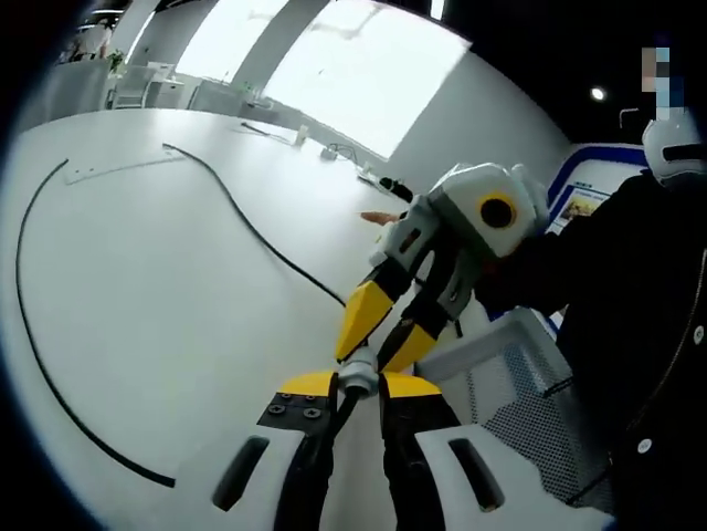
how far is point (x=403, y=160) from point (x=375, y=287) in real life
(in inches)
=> 93.1 inches
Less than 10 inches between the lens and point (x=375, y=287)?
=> yes
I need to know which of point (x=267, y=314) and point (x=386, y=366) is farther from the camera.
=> point (x=267, y=314)
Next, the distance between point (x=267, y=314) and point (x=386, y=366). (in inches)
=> 6.0 inches
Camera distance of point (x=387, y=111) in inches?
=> 80.7 inches
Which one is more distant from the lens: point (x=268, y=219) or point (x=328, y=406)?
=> point (x=268, y=219)
